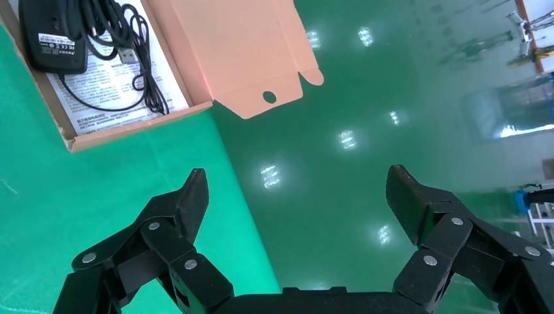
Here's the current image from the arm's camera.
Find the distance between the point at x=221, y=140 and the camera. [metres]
Looks like 0.462 metres.
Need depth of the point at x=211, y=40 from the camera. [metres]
Maybe 0.412 metres.
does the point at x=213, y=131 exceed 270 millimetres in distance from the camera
Yes.
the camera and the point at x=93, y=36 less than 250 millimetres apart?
No.
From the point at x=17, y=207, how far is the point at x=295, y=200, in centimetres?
Best guess: 39.9 centimetres.
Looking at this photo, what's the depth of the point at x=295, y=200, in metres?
Roughly 0.551 metres from the viewpoint.
